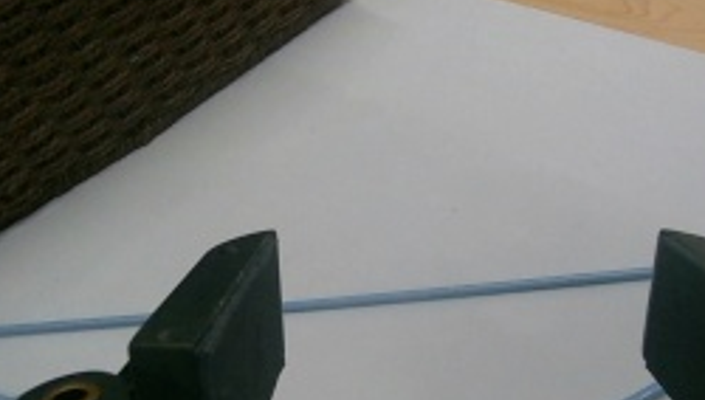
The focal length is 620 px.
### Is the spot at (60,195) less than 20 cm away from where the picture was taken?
no

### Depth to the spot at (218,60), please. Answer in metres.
That's 0.402 m.

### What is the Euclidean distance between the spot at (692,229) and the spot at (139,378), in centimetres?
About 25.2 cm.

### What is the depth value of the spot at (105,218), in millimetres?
351 mm or so.

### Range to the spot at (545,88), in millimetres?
Around 340 mm.

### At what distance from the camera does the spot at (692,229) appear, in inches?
10.0 in.

